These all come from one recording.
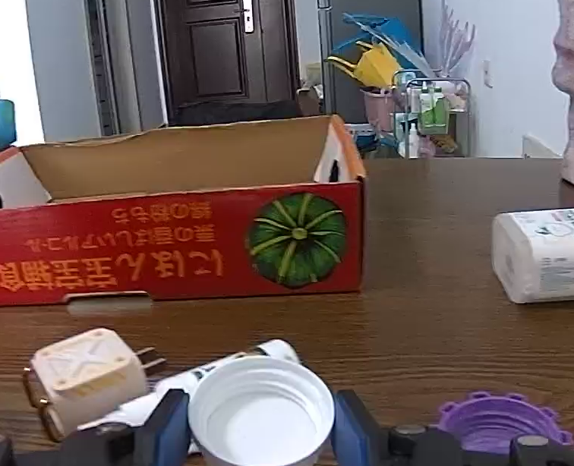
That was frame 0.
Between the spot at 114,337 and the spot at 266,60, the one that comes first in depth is the spot at 114,337.
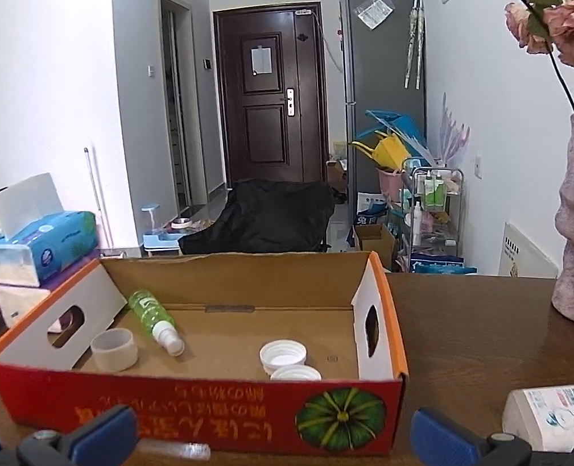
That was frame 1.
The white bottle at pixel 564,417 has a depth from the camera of 9 inches.
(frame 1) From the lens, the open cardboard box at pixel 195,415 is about 10 inches away.
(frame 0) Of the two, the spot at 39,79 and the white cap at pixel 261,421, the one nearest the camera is the white cap at pixel 261,421.
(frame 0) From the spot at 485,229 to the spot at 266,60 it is 176 inches.
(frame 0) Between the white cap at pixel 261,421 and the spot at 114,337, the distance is 5 inches.
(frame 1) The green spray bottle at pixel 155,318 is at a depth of 16 inches.
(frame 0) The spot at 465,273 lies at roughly 14 inches from the camera.
